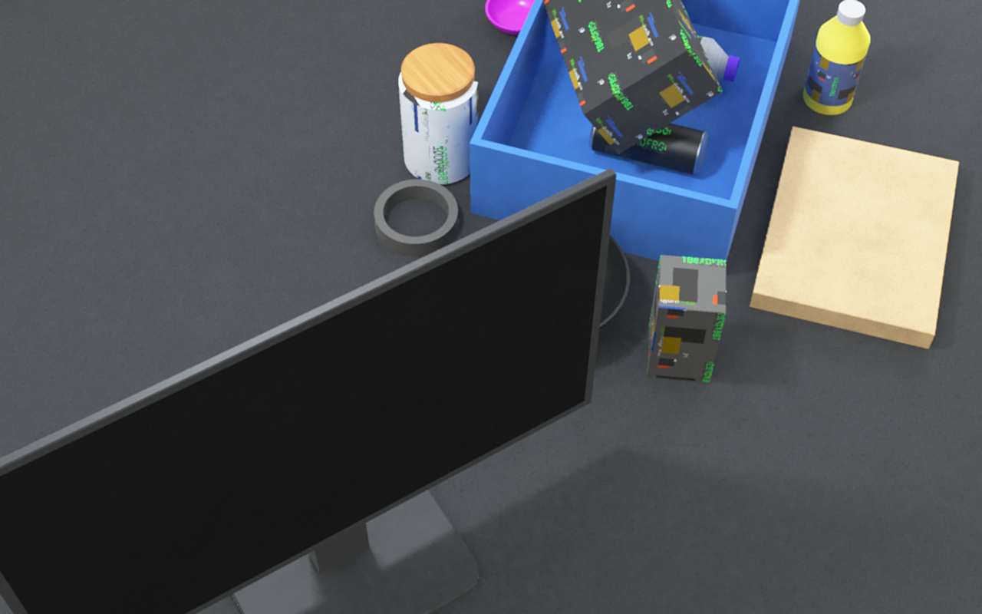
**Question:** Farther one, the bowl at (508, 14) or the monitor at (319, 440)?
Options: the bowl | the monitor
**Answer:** the bowl

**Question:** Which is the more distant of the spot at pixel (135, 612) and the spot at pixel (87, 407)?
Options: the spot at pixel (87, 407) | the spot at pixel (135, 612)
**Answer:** the spot at pixel (87, 407)

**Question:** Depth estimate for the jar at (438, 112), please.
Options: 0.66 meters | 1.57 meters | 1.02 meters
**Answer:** 1.57 meters

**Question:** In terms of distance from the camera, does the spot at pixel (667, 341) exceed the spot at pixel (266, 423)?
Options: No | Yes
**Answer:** Yes

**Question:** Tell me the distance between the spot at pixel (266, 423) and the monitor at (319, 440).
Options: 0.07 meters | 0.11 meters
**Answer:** 0.07 meters

